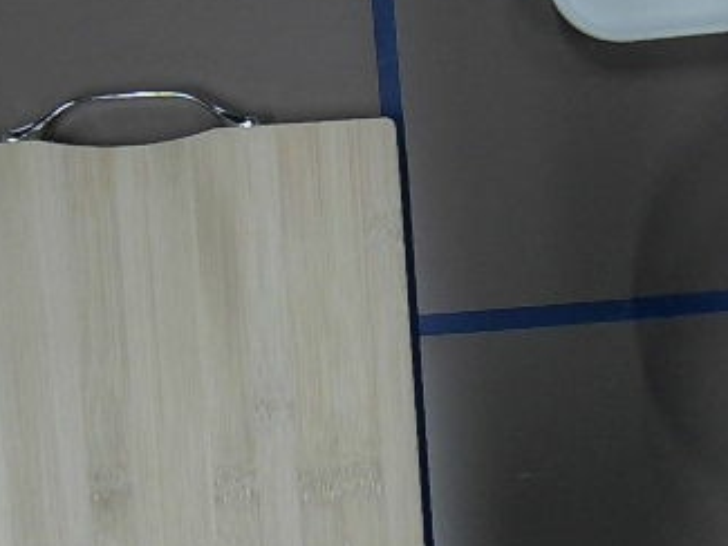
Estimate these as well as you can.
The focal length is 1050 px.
Measured from the camera, the surface at column 99, row 182 is 48.3 cm away.
The distance between the lens and the surface at column 426, row 316 is 48.2 cm.
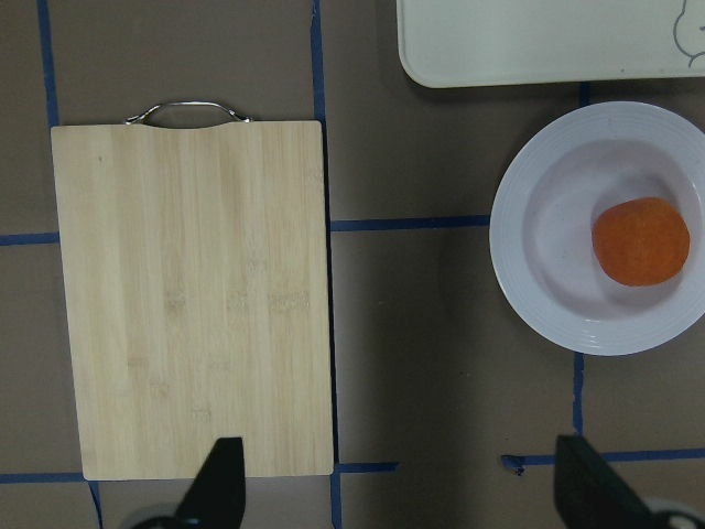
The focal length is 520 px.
Measured from the camera, the surface at column 407, row 189 is 47.7 cm away.
The distance between the lens and the surface at column 183, row 85 is 45.7 cm.
